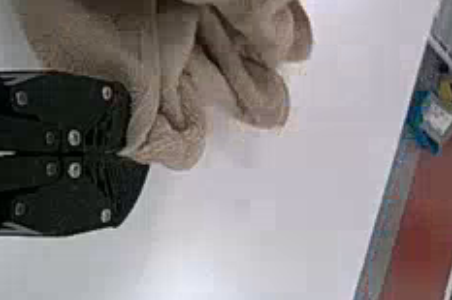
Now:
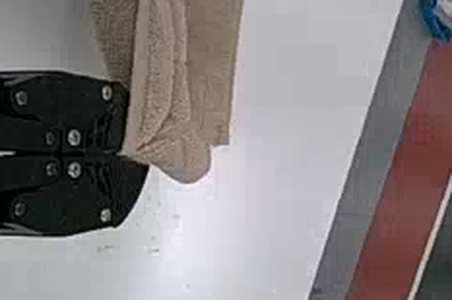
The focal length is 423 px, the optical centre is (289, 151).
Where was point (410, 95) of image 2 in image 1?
[401, 205]
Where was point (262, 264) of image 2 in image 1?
out of view
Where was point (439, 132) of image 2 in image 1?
[433, 239]
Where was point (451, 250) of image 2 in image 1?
out of view
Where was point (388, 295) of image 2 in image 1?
out of view
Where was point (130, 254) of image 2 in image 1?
out of view
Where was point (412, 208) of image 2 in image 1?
out of view
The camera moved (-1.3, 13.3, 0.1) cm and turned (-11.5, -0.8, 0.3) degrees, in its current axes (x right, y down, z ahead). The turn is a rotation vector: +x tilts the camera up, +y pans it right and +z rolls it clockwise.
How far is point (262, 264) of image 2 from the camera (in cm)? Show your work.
Match in image 1: out of view, so can't triangulate
Depth ≈ 51.8 cm
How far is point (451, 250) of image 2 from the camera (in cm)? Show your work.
Match in image 1: out of view, so can't triangulate
Depth ≈ 329.7 cm
